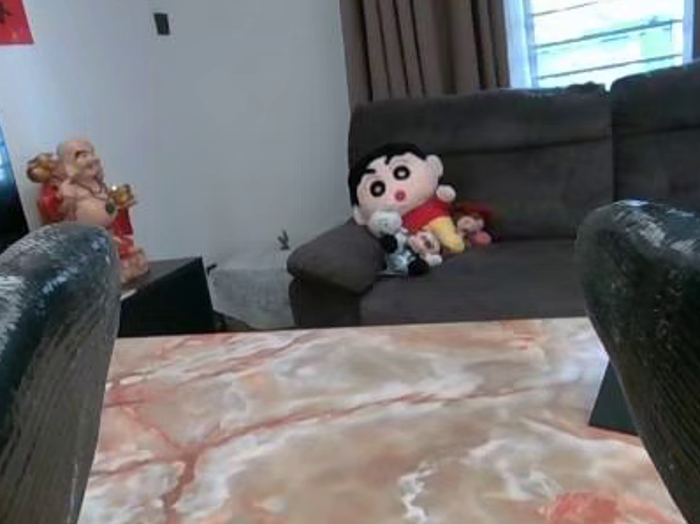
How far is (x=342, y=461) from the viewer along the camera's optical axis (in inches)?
20.20

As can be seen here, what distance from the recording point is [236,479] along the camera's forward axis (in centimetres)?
50.9

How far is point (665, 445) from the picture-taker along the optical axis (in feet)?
0.28

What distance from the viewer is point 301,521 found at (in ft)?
1.46

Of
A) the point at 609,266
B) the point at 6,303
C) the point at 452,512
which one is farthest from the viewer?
the point at 452,512

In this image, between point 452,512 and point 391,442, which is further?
point 391,442

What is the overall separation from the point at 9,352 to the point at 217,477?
19.06 inches

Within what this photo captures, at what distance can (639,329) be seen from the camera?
8.7 centimetres

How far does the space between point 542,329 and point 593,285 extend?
62.5 cm

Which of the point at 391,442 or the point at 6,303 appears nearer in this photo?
the point at 6,303

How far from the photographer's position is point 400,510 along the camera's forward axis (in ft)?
1.45

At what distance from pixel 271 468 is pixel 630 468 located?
241 mm

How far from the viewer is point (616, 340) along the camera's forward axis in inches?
3.71

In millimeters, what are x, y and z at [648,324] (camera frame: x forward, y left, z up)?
(85, -34, -7)

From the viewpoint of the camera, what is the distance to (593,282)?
100 mm

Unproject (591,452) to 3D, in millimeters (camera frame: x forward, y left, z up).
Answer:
(478, -157, -126)

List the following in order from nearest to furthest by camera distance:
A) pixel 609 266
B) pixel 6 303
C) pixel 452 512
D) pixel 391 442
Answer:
pixel 6 303
pixel 609 266
pixel 452 512
pixel 391 442

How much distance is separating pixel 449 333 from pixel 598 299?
2.100 ft

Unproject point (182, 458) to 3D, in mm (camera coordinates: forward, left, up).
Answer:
(552, 134, -156)

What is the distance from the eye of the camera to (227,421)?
61.0cm

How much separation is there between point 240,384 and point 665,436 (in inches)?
24.77

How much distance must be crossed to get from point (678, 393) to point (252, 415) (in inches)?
21.94

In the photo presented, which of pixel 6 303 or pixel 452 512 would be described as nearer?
pixel 6 303
